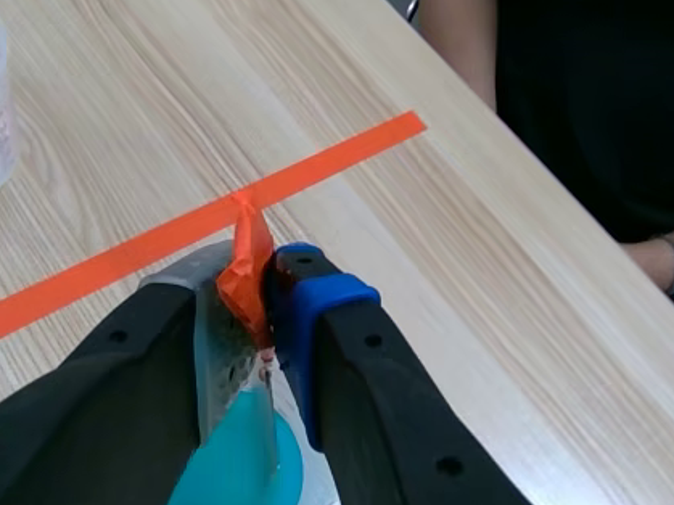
Q1. Which of the orange-red tag seen at [246, 242] and the spot at [21, 69] is at the greater distance from the camera? Format: JSON
A1. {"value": "spot at [21, 69]"}

Q2. How much greater is the camera distance to the spot at [526, 410] than to the spot at [285, 316]? Use centimetres. A rough figure will do. Format: JSON
A2. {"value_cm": 27}

Q3. Please tell me whether the spot at [200, 41] or the spot at [105, 187] is farther from the camera. Format: JSON
A3. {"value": "spot at [200, 41]"}

Q4. how about the spot at [666, 253], is it farther than 40 cm from the camera
Format: JSON
A4. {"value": true}

Q5. What distance separates the spot at [600, 336] from the camera? Use centimetres. A rough figure will do. Format: JSON
A5. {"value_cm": 43}

